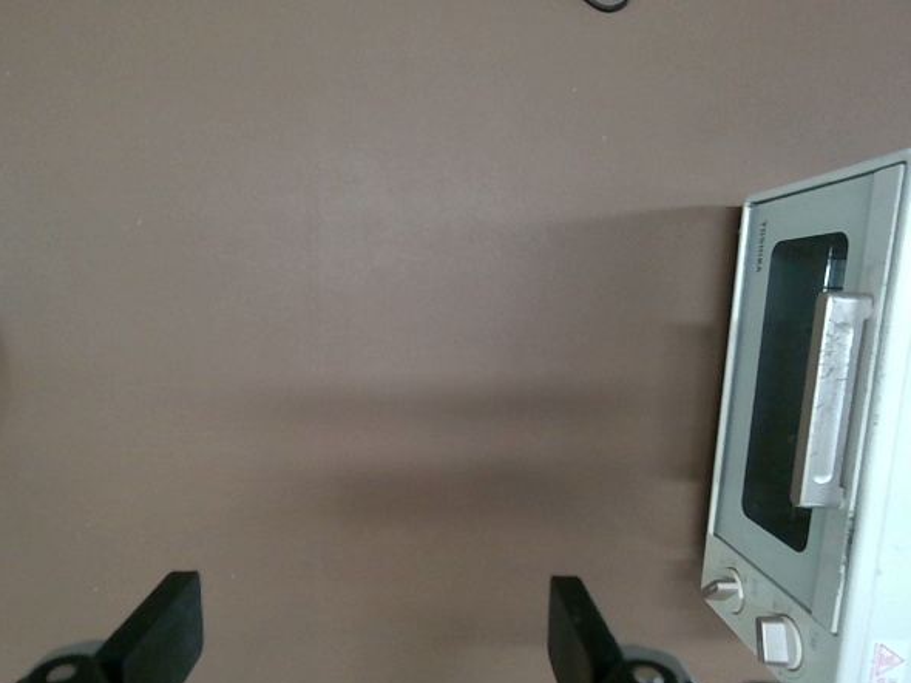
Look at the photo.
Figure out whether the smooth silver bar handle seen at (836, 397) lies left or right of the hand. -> Right!
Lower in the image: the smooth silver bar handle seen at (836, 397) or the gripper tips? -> The gripper tips
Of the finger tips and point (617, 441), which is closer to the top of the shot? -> Point (617, 441)
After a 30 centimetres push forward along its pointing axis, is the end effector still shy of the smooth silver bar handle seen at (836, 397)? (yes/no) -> No
